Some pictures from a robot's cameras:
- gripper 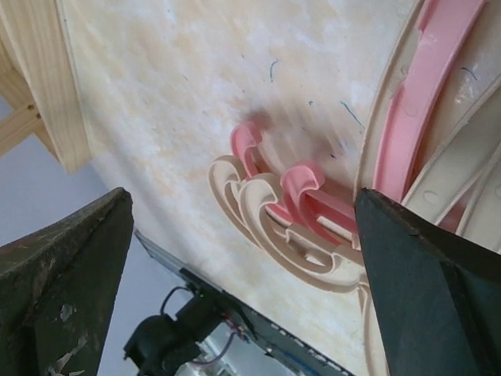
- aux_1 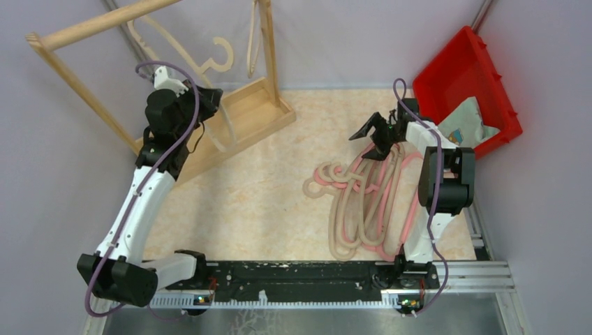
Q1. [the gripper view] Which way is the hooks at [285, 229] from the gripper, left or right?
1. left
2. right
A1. 2.

